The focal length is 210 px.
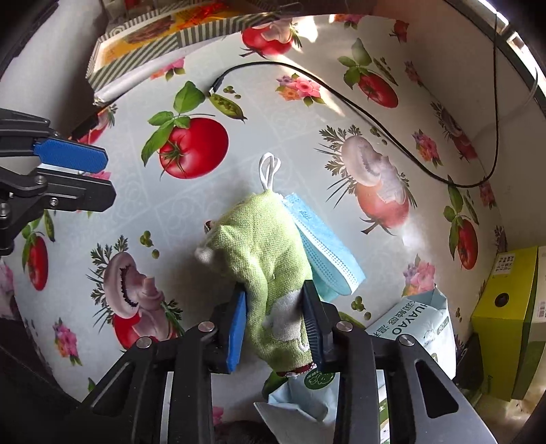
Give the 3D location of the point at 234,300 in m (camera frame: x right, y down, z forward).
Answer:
(-0.019, 0.034, 0.100)

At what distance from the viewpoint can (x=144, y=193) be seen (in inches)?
6.32

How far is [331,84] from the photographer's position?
0.669 feet

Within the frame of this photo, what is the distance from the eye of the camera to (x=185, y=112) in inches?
7.00

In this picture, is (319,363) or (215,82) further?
(215,82)

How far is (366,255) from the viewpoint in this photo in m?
0.17

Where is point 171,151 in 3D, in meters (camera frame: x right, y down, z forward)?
(-0.095, -0.076, 0.170)

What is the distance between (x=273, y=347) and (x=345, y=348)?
0.178ft

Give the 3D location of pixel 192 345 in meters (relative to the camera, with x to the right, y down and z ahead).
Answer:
(-0.030, 0.043, 0.067)

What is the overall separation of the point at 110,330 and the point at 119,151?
0.18m

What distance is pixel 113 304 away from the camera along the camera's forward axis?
0.14 meters

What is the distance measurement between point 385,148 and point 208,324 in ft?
0.76

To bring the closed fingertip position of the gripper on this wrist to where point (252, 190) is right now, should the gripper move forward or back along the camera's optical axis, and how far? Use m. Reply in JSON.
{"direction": "forward", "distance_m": 0.041}

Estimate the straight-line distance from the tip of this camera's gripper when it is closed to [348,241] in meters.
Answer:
0.08

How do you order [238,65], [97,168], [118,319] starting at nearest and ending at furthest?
[97,168], [118,319], [238,65]

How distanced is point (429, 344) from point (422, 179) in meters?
0.18

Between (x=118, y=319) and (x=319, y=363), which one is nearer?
(x=319, y=363)

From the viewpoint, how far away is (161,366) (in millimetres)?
62

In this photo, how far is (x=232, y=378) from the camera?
0.14 metres

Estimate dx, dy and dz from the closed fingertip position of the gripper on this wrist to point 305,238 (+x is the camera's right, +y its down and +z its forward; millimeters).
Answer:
(19, -32, 0)

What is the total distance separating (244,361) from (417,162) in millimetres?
278

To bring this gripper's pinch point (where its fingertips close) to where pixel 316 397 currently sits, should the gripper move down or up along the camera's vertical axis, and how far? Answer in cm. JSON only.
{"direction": "down", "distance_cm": 7.2}

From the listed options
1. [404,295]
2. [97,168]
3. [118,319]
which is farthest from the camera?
[404,295]

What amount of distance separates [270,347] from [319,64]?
310 mm

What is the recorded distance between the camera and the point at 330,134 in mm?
189

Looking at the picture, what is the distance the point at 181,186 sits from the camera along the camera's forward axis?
0.17 metres
